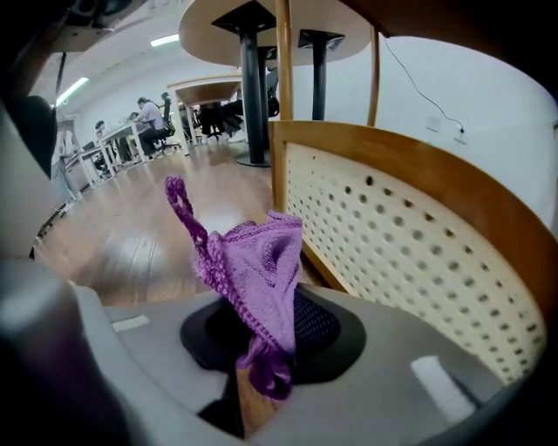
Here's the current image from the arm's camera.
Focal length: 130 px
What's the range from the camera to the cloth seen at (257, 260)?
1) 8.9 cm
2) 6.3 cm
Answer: 1
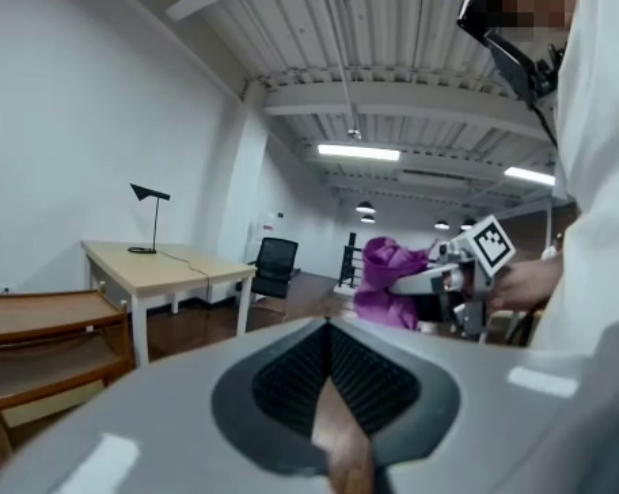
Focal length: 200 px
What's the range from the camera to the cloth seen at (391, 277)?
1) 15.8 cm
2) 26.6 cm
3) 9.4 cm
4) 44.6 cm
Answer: 2
